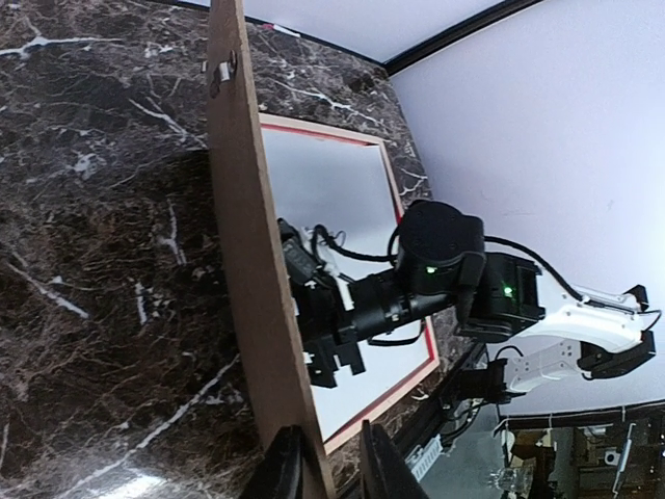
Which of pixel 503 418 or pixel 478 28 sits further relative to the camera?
pixel 503 418

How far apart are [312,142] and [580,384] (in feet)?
2.756

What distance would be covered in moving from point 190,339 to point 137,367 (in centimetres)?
6.2

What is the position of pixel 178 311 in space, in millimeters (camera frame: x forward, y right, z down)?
(323, -141, 58)

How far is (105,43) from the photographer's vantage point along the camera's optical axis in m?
0.308

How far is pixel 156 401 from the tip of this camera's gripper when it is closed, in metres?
0.261

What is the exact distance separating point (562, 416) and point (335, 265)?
2.781 ft

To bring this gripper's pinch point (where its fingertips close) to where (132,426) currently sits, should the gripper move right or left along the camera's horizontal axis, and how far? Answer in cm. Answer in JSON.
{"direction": "left", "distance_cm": 17.3}

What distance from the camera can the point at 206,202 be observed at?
0.374 m

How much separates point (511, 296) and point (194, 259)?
310mm

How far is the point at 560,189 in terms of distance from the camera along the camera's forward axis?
2.186ft

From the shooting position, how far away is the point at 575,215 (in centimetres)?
65.5

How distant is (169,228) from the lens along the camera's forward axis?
336 mm

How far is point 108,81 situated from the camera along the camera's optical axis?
1.008 ft

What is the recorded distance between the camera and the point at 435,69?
79.7cm

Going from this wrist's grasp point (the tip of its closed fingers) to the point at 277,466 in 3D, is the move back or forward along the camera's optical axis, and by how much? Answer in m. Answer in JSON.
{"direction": "back", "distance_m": 0.023}

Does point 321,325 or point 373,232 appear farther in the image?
point 373,232

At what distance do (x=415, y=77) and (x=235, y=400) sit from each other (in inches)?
33.56

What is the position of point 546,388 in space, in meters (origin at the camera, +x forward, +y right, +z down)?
(0.751, 0.575, 0.354)

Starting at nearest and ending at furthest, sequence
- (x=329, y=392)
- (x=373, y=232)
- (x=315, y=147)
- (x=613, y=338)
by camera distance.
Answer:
(x=613, y=338) → (x=329, y=392) → (x=315, y=147) → (x=373, y=232)

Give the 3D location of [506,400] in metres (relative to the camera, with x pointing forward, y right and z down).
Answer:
(0.577, 0.349, 0.285)

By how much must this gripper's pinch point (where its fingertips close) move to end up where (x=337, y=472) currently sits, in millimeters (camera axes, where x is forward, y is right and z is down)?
(317, 16, 239)

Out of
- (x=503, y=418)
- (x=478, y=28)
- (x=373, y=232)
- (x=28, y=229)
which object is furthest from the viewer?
(x=503, y=418)

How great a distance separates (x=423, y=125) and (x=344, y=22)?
1.158 feet

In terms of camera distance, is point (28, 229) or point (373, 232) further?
point (373, 232)

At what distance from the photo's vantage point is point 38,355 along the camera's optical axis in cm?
21.9

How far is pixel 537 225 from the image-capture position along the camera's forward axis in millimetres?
718
